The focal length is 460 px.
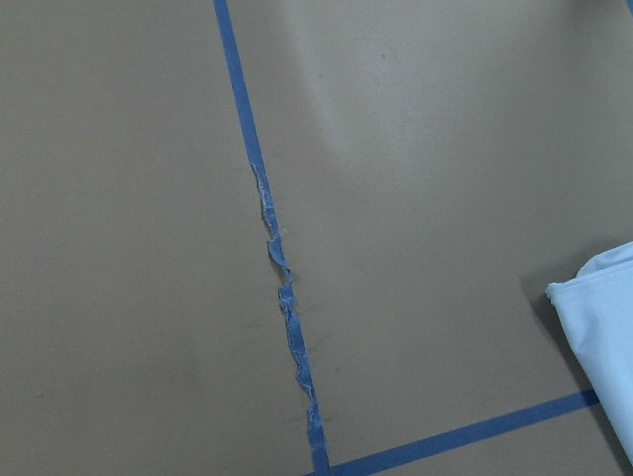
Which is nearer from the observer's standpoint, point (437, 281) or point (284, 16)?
point (437, 281)

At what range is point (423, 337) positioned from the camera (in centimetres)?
30.0

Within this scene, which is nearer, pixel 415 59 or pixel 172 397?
pixel 172 397

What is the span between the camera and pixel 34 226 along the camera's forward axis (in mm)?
281

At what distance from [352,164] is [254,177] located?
72mm

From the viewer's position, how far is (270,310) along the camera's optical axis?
0.947 feet

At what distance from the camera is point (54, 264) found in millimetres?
276

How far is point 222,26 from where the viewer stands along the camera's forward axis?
356 mm

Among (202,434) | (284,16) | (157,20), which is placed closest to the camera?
(202,434)

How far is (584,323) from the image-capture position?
30.8 centimetres

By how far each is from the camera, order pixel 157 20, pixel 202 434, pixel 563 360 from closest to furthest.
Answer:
pixel 202 434 < pixel 563 360 < pixel 157 20

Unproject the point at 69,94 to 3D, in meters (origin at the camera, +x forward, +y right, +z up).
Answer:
(0.315, -0.168, 0.098)

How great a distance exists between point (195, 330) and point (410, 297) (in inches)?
5.51

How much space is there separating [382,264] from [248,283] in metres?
0.091

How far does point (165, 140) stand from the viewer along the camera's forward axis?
0.316m

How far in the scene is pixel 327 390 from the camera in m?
0.278

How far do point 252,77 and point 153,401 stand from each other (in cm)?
23.3

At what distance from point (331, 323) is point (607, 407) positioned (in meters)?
0.187

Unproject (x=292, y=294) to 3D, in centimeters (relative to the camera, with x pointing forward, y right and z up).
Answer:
(29.5, -1.5, -3.6)

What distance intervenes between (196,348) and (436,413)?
0.499ft

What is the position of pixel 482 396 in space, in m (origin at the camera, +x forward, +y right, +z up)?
(0.294, 0.106, -0.101)

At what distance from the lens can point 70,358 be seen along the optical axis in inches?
10.22
